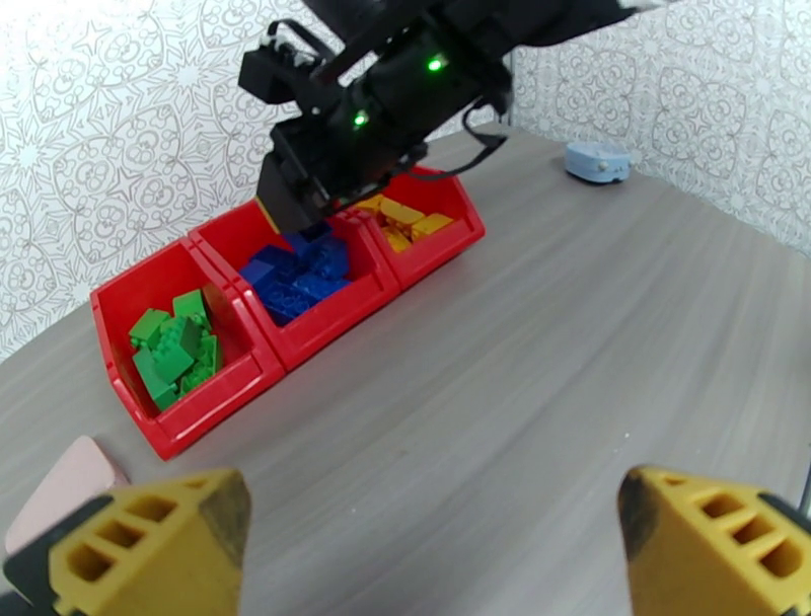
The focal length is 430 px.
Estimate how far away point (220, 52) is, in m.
0.430
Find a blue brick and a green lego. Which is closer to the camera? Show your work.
Blue brick: at (327, 261), depth ≈ 37.0 cm
Green lego: at (161, 392), depth ≈ 27.1 cm
Depths: 27.1 < 37.0
Answer: green lego
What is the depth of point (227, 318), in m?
0.322
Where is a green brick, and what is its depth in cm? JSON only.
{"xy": [175, 354], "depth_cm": 27.5}
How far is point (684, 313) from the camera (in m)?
0.361
